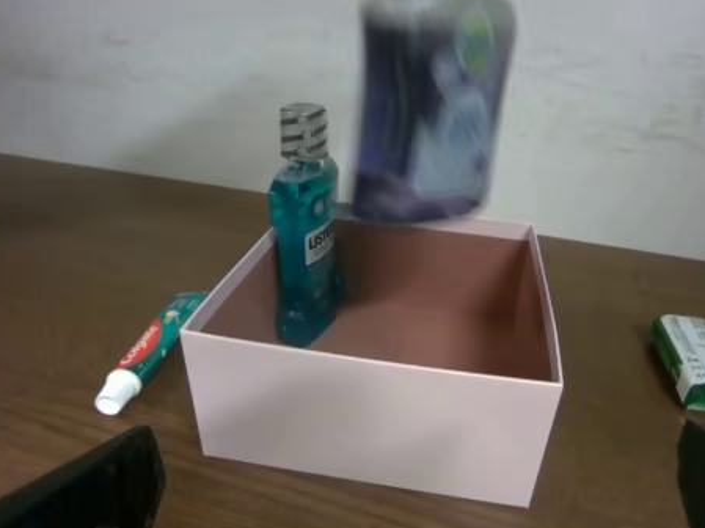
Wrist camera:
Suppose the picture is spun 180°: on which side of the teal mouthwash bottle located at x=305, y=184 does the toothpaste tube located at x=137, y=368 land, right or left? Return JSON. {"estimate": "right"}
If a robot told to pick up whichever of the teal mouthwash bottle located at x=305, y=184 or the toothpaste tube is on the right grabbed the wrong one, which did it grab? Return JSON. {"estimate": "the toothpaste tube"}
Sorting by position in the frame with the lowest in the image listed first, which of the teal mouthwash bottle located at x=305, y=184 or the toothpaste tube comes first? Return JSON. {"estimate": "the toothpaste tube"}
